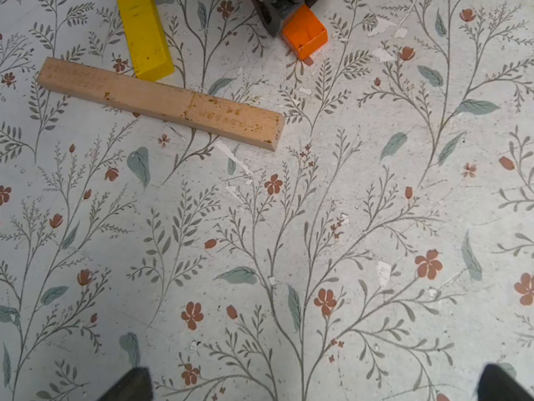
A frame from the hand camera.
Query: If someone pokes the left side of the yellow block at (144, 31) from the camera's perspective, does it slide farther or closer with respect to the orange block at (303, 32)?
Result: Closer.
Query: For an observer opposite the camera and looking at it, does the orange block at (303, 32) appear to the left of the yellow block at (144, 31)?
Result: Yes.
